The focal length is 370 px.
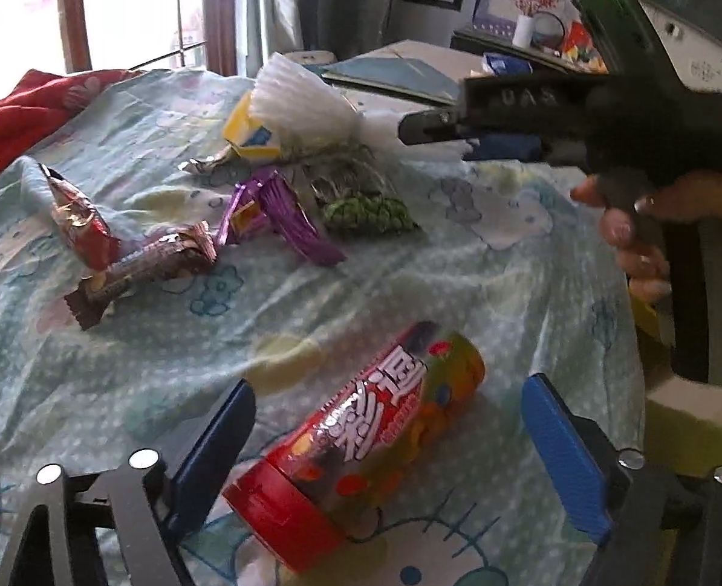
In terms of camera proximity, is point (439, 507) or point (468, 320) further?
point (468, 320)

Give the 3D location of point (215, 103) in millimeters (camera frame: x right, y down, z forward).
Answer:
(-146, -185, 312)

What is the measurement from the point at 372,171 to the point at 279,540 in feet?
0.62

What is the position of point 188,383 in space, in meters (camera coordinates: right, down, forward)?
(-0.067, 0.035, 0.131)

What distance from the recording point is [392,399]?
107 mm

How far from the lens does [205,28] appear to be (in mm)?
1479

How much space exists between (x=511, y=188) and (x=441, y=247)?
96mm

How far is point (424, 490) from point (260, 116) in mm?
213

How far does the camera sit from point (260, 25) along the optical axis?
153.6 centimetres

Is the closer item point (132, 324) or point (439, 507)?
point (439, 507)

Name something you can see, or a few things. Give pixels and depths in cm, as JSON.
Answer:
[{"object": "Hello Kitty sheet", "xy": [444, 278], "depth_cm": 17.4}, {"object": "red-capped candy tube", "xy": [359, 440], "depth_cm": 9.8}, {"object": "brown bar", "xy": [141, 272], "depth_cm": 15.3}]

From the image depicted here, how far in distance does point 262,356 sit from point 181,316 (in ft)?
0.15

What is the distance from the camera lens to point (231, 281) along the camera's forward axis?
0.551 ft

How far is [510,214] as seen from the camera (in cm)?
21.9

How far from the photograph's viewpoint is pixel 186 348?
0.14 m

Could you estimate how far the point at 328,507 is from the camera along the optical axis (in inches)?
3.37

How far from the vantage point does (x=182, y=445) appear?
0.08m

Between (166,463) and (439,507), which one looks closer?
(166,463)
